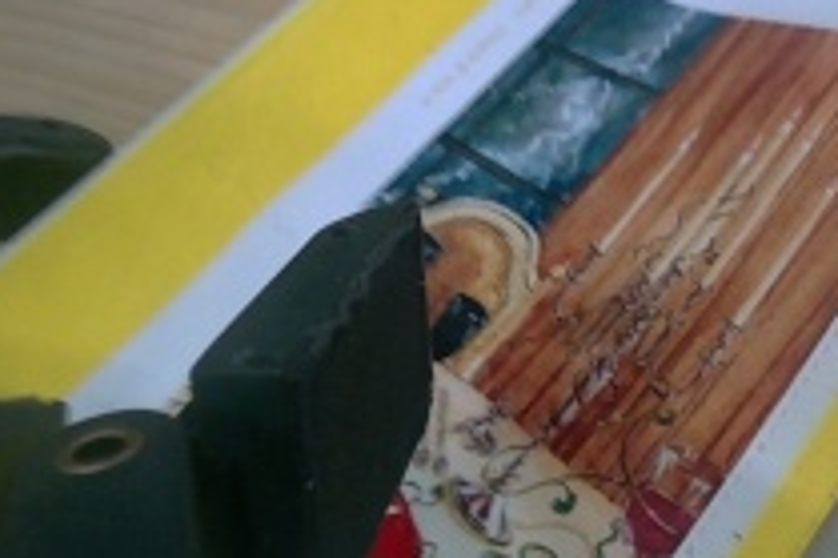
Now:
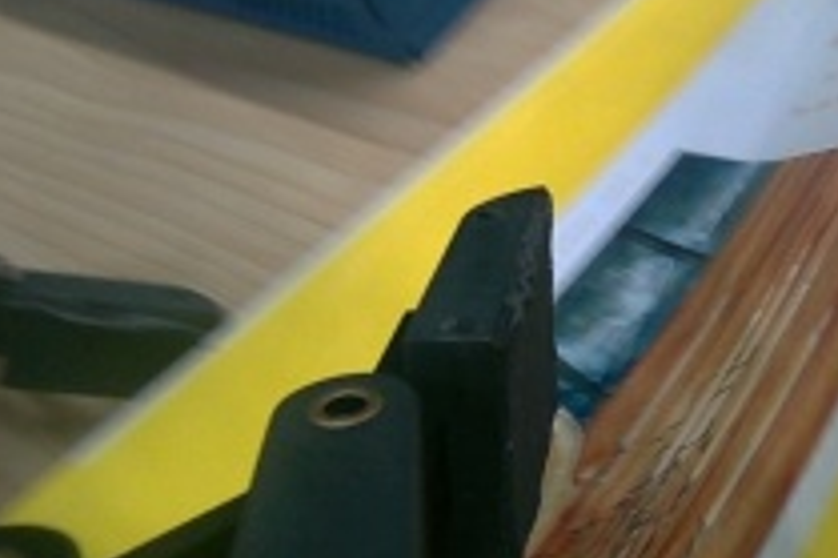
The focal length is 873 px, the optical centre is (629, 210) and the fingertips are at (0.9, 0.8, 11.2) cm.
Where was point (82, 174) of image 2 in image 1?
out of view
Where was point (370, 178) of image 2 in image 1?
[256, 15]
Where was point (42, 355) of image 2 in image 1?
out of view
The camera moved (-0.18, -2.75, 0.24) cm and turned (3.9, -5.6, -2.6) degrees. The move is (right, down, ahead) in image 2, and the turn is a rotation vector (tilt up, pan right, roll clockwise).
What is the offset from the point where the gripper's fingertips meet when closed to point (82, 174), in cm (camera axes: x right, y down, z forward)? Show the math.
Match in image 1: out of view, so can't triangulate
Estimated depth: about 24.8 cm
Right of the camera: about -15.7 cm
Down from the camera: about -1.0 cm
Offset = (right, down, depth) - fingertips = (-15.7, -1.0, 24.8) - (0.9, 0.8, 11.2) = (-16.6, -1.8, 13.6) cm
Between the fingers? no
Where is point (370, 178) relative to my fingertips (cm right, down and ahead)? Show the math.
Match in image 1: (256, 15)
Lens distortion: small
With the camera's turn undone = (256, 15) rotated by (-3.9, 5.6, 2.6) degrees = (365, 68)
Parallax in y = 68 - 178 = -110 px
Pixels from centre = 68 - 210 = -142 px
Depth = (focal length * move down - pixels from centre * move ahead) / parallax = (873 * (-2.75) - (-142) * 0.24) / (-110) = (-2400.75 - (-34.08)) / (-110) = -2366.67 / (-110) = 21.5 cm
Right of the camera = (x - centre x) * depth / focal length = (370 - 629) * 21.5 / 873 = -6.4 cm
Down from the camera = (y - centre y) * depth / focal length = (178 - 210) * 21.5 / 873 = -0.8 cm
Offset = (right, down, depth) - fingertips = (-6.4, -0.8, 21.5) - (0.9, 0.8, 11.2) = (-7.3, -1.6, 10.3) cm
Between the fingers? no
